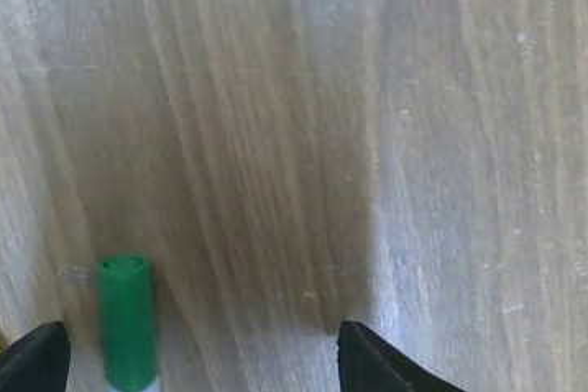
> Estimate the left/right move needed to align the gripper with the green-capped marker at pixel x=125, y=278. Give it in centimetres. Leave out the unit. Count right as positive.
-1.6
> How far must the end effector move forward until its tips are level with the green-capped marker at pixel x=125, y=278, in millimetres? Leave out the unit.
6
